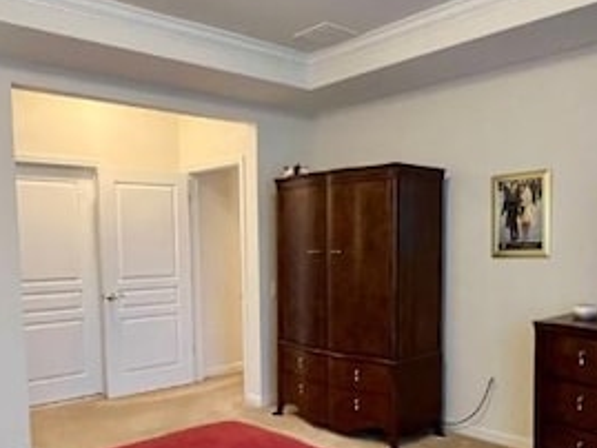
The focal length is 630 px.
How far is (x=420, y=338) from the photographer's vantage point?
4139 mm

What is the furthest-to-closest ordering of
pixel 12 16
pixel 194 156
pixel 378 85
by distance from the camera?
1. pixel 194 156
2. pixel 378 85
3. pixel 12 16

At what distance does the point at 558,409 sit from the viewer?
3220 millimetres

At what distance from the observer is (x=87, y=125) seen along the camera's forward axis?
17.7ft

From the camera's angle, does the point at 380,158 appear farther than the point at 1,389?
Yes

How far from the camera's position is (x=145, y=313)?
5.66 m

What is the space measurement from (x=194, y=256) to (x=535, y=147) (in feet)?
11.0

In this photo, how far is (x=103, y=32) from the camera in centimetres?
345

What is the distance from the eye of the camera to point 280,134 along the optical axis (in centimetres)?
518

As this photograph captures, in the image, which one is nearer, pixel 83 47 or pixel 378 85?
pixel 83 47

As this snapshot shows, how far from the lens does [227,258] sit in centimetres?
637

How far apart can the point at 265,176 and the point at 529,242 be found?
2093 millimetres

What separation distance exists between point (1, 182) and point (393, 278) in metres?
2.38

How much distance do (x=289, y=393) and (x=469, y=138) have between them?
2.23m

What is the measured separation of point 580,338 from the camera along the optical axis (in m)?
3.13

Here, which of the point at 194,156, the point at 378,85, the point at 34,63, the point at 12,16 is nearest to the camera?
the point at 12,16

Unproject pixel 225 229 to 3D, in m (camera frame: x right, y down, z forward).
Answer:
(-0.74, 0.08, 6.35)

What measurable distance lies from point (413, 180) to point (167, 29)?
5.74ft

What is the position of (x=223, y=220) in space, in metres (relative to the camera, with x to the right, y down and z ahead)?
(-0.76, -0.01, 6.34)

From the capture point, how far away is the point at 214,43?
3919 millimetres

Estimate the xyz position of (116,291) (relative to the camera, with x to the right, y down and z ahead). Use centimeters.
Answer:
(-159, 61, 547)

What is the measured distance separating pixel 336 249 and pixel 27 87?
7.03ft

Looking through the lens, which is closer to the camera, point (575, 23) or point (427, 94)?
point (575, 23)
